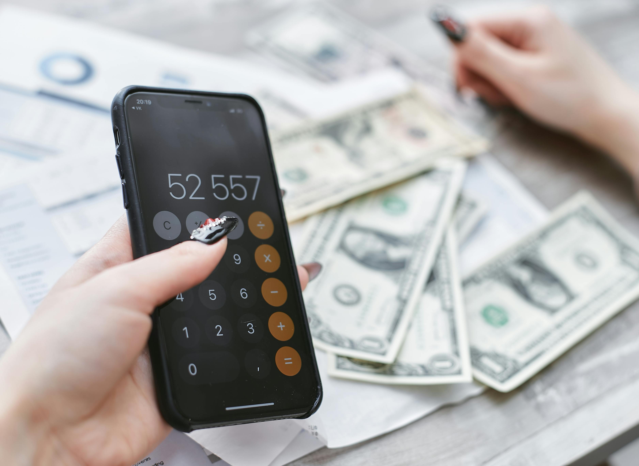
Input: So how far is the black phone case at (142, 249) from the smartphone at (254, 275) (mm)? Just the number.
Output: 50
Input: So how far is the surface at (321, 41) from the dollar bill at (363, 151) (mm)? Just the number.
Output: 104
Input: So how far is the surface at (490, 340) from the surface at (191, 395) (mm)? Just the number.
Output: 167
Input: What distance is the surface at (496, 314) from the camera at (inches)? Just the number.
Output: 13.2
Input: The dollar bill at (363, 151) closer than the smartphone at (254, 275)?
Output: No.
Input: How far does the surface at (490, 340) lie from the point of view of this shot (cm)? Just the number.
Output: 32.4
